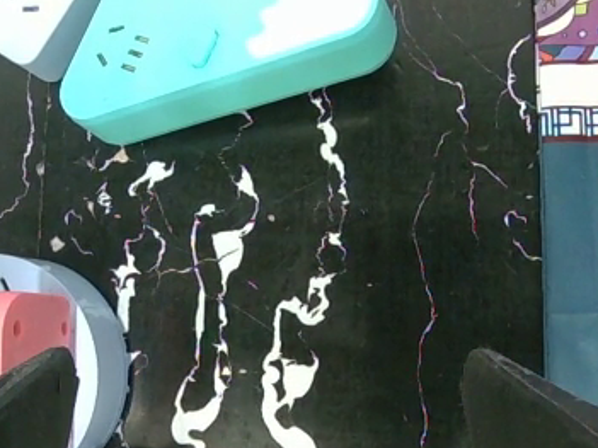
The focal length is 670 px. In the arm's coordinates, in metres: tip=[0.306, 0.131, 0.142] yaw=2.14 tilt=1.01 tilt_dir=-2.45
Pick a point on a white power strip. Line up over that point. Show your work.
White power strip: pixel (33, 7)
Where the gripper would land: (334, 365)
Offset right in the image ≈ -0.121 m
Offset up in the image ≈ 0.152 m
Image right, in the arm's axes = (cos(yaw), sin(yaw)) = (cos(2.14), sin(2.14)) = (-0.539, 0.842)
Image up, in the arm's axes = (-sin(yaw), cos(yaw)) = (-0.842, -0.539)
Move = offset right × image right + offset up × image up = -0.121 × (-0.539, 0.842) + 0.152 × (-0.842, -0.539) = (-0.063, -0.184) m
New position = tip + move = (0.306, 0.131) + (-0.063, -0.184) = (0.243, -0.053) m
Length of the move = √((-0.063)² + (-0.184)²) = 0.194 m
Lined up to begin with (within 0.02 m)? 0.194 ≥ 0.02, so no
